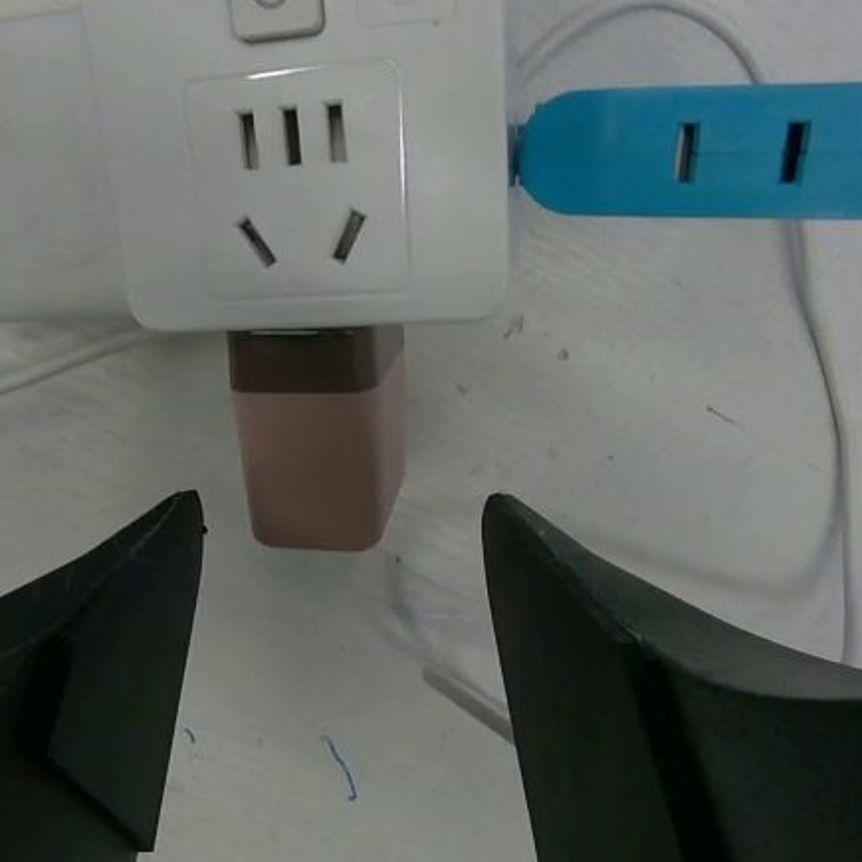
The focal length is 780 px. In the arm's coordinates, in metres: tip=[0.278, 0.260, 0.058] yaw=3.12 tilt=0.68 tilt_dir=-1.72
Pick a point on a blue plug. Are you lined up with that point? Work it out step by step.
Blue plug: pixel (845, 151)
Spot straight below the gripper: (341, 514)
Error right in the picture: about 0.058 m
Error up in the picture: about 0.061 m
Picture right, in the arm's axes = (cos(yaw), sin(yaw)) = (cos(3.12), sin(3.12)) = (-1.000, 0.022)
Picture up, in the arm's axes = (-sin(yaw), cos(yaw)) = (-0.022, -1.000)
Move = error right * picture right + error up * picture up = 0.058 * (-1.000, 0.022) + 0.061 * (-0.022, -1.000) = (-0.059, -0.060) m
New position = tip + move = (0.278, 0.260) + (-0.059, -0.060) = (0.219, 0.200) m
Distance to move = sqrt((-0.059)^2 + (-0.060)^2) = 0.084 m
Lined up (within 0.02 m)? 0.084 >= 0.02, so no
